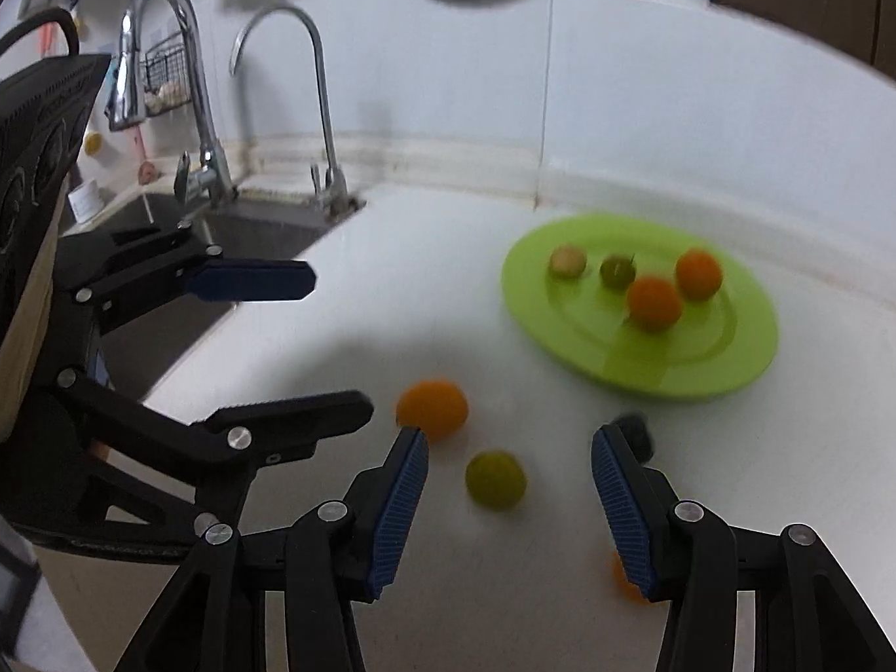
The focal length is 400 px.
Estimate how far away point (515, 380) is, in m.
0.244
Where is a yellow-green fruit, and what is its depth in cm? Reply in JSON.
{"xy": [496, 479], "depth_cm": 17.2}
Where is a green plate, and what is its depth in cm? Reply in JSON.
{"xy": [714, 359], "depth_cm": 24.5}
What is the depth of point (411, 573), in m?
0.153
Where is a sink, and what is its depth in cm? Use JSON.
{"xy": [255, 228], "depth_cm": 43.5}
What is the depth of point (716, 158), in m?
0.348
